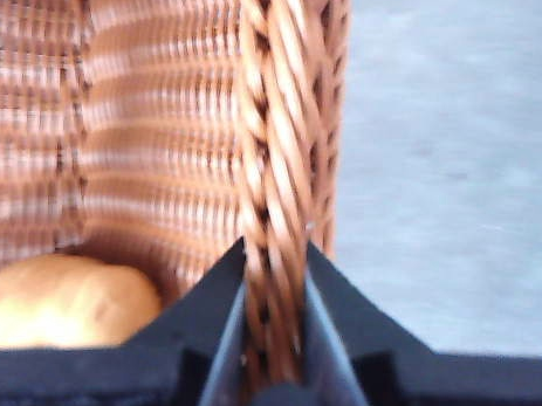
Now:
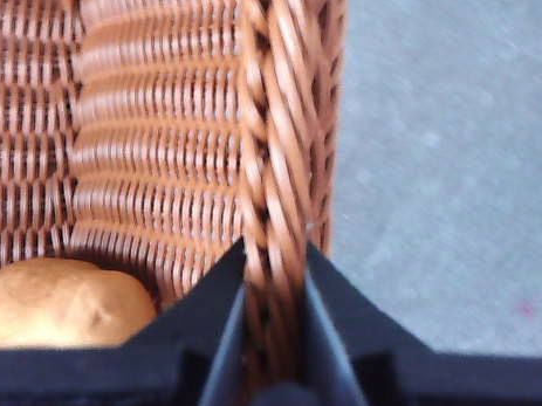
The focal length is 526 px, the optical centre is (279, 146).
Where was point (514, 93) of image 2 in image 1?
out of view
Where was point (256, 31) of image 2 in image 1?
moved
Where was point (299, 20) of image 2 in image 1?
moved
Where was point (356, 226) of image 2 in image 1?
[503, 240]
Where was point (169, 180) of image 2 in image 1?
moved
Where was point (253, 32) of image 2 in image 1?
moved
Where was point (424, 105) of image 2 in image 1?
out of view
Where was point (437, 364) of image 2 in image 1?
on the gripper
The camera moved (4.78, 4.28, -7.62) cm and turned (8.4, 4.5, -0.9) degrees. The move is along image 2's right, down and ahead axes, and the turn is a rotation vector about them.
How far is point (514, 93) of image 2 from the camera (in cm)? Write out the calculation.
Match in image 1: out of view, so can't triangulate
Depth ≈ 36.9 cm
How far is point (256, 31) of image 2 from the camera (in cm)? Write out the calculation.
Match in image 1: it moved, so can't triangulate
Depth ≈ 10.8 cm
